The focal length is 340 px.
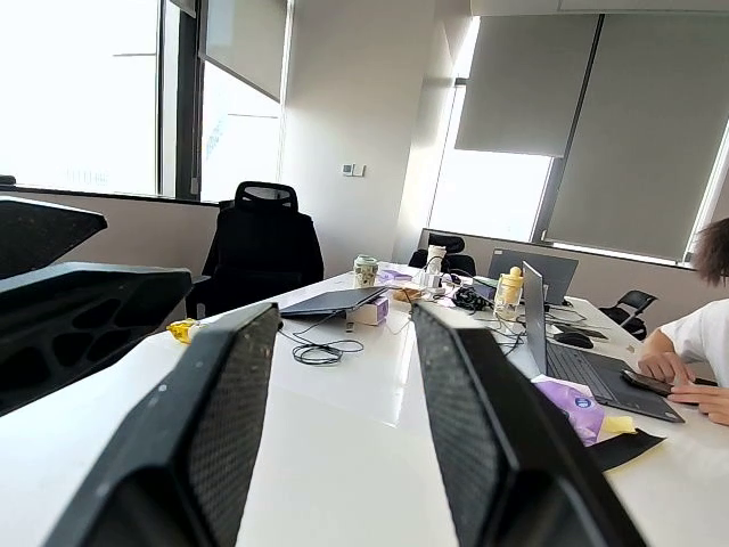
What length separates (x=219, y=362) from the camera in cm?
6.7

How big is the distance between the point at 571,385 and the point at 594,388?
204 mm

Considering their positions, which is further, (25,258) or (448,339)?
(25,258)

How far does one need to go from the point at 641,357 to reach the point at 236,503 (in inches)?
42.17

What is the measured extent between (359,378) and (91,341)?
21.30 inches

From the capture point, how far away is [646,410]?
0.606 metres

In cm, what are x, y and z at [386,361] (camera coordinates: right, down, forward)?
(5.9, 14.0, 69.4)

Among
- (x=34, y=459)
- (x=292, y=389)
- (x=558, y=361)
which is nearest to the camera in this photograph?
(x=34, y=459)

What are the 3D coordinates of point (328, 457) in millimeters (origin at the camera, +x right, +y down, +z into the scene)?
(-35, 200, 419)

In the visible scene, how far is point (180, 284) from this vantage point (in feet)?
0.372

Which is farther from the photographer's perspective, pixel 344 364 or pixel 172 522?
pixel 344 364

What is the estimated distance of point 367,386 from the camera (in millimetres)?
591

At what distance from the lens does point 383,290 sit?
94.2 cm

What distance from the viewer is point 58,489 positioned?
1.060 ft

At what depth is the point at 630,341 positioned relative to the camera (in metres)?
1.026

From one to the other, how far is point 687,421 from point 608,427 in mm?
204

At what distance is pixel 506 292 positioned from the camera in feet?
3.454

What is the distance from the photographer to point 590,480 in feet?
0.160

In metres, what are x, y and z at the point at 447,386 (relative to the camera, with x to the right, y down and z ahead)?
(0.020, 0.021, 0.076)

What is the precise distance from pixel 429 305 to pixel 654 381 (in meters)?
0.886

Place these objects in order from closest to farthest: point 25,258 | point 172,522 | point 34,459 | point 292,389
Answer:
point 172,522, point 25,258, point 34,459, point 292,389

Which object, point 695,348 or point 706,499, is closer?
point 706,499

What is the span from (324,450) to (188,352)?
1.321ft
